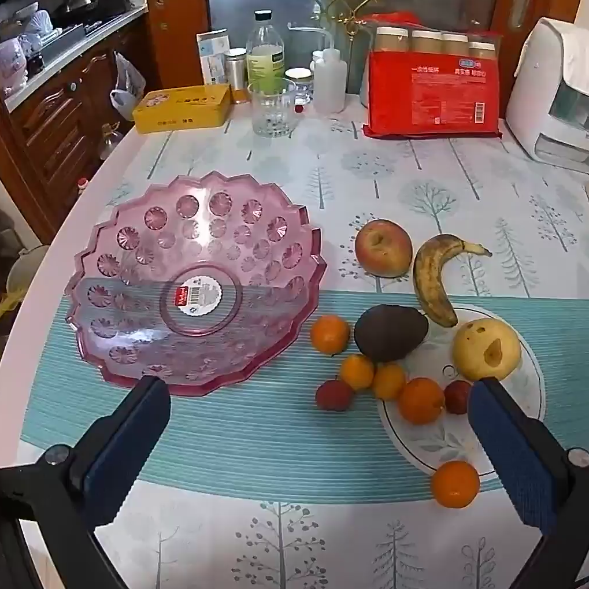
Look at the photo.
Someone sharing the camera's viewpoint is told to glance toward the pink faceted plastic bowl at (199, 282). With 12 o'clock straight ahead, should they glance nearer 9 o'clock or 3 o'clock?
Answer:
9 o'clock
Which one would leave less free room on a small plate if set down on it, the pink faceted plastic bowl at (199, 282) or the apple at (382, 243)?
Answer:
the pink faceted plastic bowl
